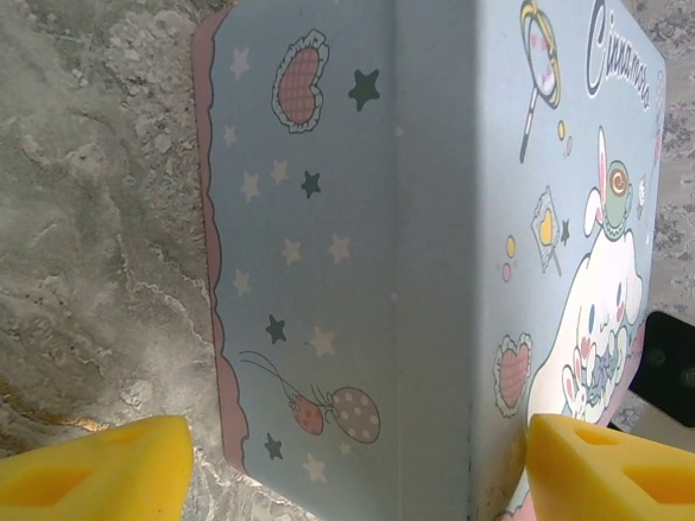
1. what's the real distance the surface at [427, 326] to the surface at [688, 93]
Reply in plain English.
It's about 0.608 meters.
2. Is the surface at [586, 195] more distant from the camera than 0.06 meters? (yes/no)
yes
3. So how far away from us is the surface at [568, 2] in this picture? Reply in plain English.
The camera is 0.086 meters from the surface at [568, 2].
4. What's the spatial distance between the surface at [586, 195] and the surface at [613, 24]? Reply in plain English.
They're about 0.043 meters apart.
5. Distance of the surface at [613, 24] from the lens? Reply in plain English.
0.112 meters.
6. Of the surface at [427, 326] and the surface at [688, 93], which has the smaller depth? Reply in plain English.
That would be the surface at [427, 326].
